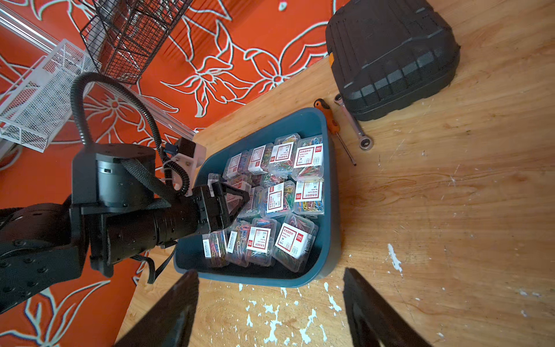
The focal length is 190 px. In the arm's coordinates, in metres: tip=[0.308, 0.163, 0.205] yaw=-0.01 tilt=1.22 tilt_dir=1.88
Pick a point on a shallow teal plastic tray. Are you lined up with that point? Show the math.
Shallow teal plastic tray: pixel (333, 210)
Going straight down, the gripper lands at: (387, 305)
Offset right in the image ~ -0.015 m
Offset up in the image ~ 0.085 m
Image right, in the arm's axes = (cos(yaw), sin(yaw)) = (cos(-0.01), sin(-0.01)) = (1.000, -0.010)
Image up, in the arm's axes = (-sin(yaw), cos(yaw)) = (0.010, 1.000)
Move = offset right * image right + offset up * image up = -0.015 * (1.000, -0.010) + 0.085 * (0.010, 1.000) = (-0.014, 0.085) m
Target = tip + move = (0.308, 0.163) + (-0.014, 0.085) = (0.294, 0.248) m
Length of the move = sqrt((-0.014)**2 + 0.085**2) = 0.086 m
Lined up (within 0.02 m)? 0.086 >= 0.02, so no
